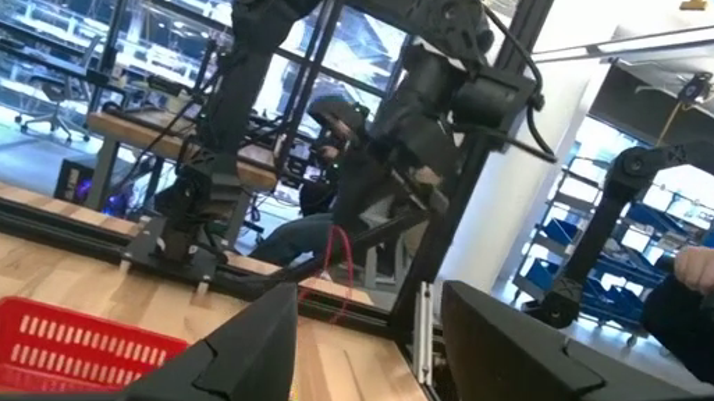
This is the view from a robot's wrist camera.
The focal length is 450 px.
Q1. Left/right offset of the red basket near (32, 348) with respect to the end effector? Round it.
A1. Left 26 centimeters

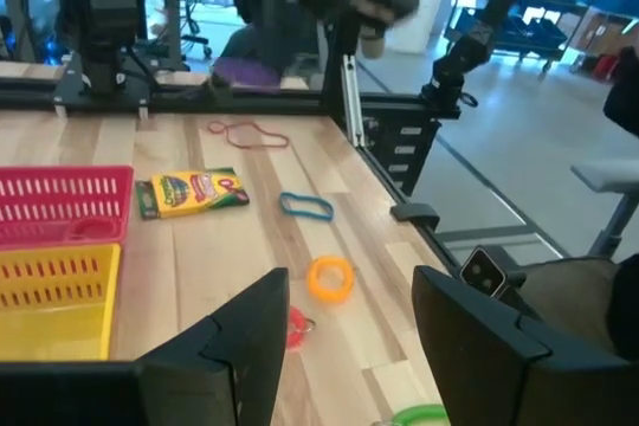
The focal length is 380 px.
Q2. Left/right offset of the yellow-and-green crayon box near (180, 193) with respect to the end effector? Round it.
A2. Left 17 centimeters

